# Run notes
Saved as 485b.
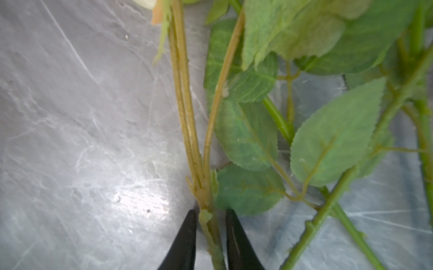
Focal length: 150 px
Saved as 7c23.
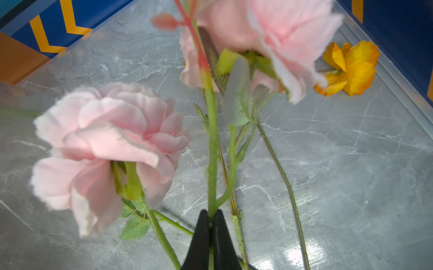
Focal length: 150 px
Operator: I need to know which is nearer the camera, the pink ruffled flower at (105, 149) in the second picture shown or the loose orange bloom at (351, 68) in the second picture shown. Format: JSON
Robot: {"estimate": "pink ruffled flower"}
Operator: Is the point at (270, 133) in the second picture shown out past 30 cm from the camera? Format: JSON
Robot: {"estimate": false}
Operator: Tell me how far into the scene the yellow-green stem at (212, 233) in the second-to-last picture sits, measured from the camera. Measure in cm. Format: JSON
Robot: {"estimate_cm": 9}
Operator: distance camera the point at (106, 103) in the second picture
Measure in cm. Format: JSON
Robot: {"estimate_cm": 7}
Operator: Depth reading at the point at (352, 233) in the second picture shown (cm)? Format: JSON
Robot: {"estimate_cm": 18}
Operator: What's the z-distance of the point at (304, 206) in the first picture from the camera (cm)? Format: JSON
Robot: {"estimate_cm": 10}
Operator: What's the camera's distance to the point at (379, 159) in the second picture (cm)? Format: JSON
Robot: {"estimate_cm": 18}
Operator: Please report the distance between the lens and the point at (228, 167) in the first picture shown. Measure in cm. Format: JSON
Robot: {"estimate_cm": 9}
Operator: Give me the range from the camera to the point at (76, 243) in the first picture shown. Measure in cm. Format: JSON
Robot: {"estimate_cm": 10}
